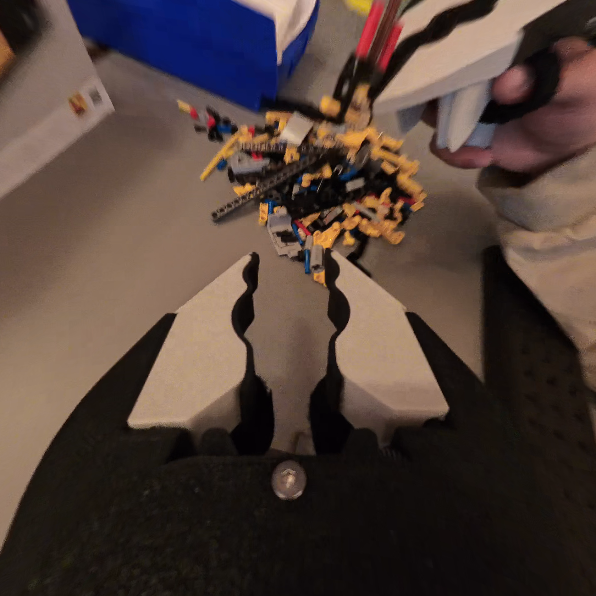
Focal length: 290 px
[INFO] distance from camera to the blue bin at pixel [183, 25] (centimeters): 27.1
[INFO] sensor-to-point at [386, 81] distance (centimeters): 12.8
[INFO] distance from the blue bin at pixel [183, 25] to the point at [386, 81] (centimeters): 27.5
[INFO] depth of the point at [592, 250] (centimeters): 24.3
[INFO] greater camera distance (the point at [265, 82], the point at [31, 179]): point at [265, 82]
